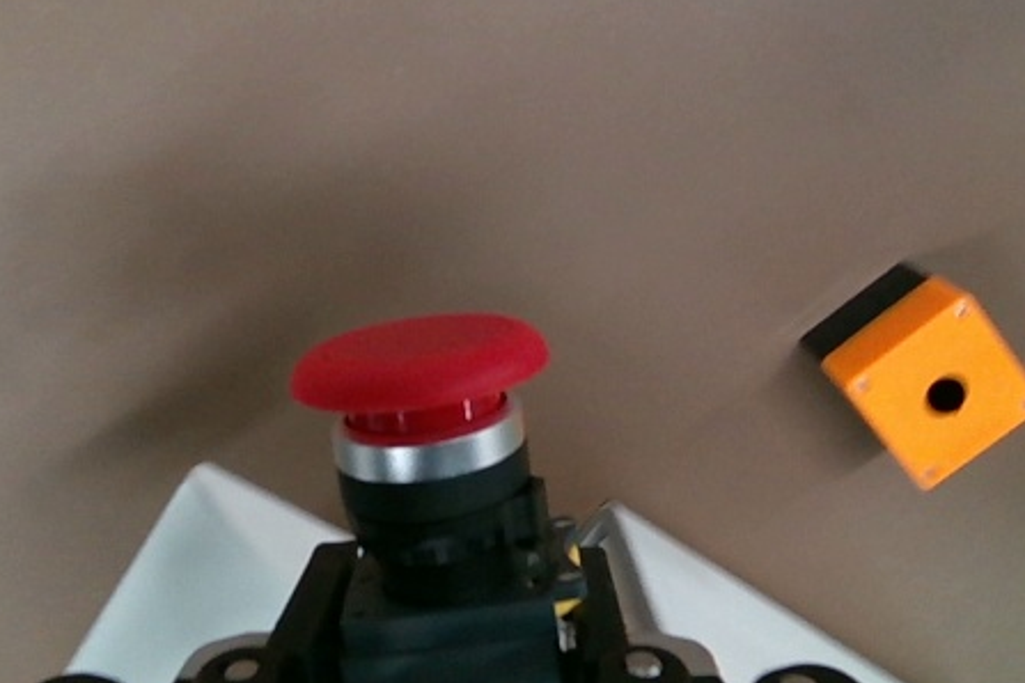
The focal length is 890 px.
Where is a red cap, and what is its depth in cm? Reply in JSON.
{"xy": [418, 379], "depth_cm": 12.7}
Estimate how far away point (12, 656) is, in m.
0.51
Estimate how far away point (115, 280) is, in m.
0.45
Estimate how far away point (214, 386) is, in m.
0.47
